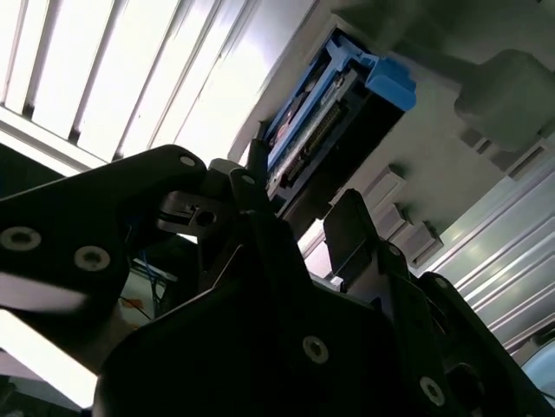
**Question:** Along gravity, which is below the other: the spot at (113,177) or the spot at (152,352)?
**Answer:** It's the spot at (113,177).

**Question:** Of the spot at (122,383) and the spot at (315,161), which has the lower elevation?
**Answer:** The spot at (315,161) is lower.

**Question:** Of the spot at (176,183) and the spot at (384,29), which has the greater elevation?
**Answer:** It's the spot at (176,183).

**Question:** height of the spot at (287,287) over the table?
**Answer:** Its height is 22 cm.

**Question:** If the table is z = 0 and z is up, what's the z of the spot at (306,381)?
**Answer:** It's 24 cm up.

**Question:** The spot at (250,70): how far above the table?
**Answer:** Its height is 0 cm.

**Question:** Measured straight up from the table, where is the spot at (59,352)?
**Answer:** It's 24 cm up.

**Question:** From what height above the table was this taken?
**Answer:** It's 27 cm up.

